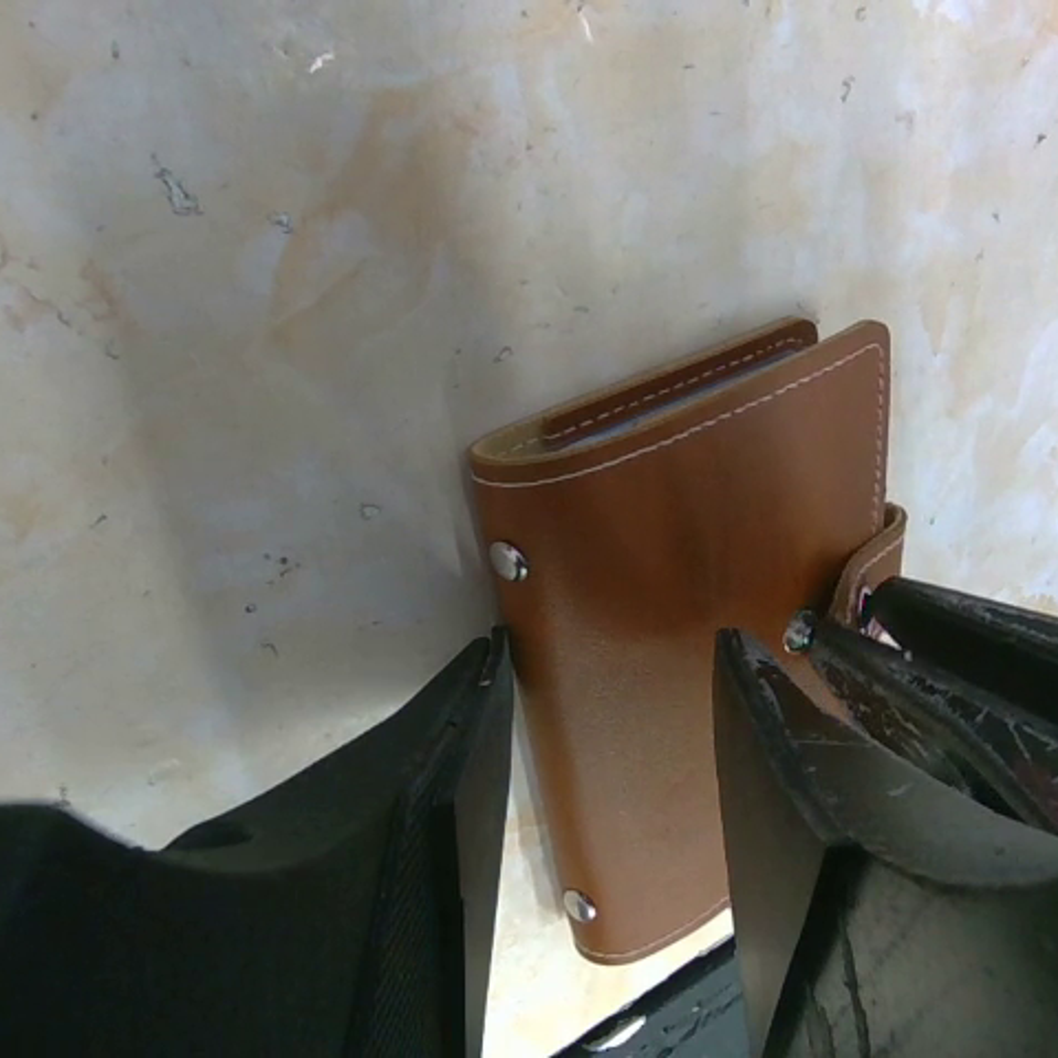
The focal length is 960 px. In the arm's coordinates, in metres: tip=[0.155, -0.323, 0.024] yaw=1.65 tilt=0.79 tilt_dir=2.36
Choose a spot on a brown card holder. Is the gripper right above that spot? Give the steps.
Brown card holder: pixel (679, 497)
Going straight down, the gripper lands at: (608, 652)
Offset right in the image ≈ 0.012 m
Offset up in the image ≈ 0.024 m
Image right, in the arm's axes = (cos(yaw), sin(yaw)) = (cos(1.65), sin(1.65)) = (-0.079, 0.997)
Image up, in the arm's axes = (-sin(yaw), cos(yaw)) = (-0.997, -0.079)
Move = offset right * image right + offset up * image up = 0.012 * (-0.079, 0.997) + 0.024 * (-0.997, -0.079) = (-0.025, 0.010) m
New position = tip + move = (0.155, -0.323) + (-0.025, 0.010) = (0.130, -0.313) m
Distance to move = sqrt((-0.025)^2 + 0.010^2) = 0.027 m
Lined up (within 0.02 m)? 0.027 >= 0.02, so no
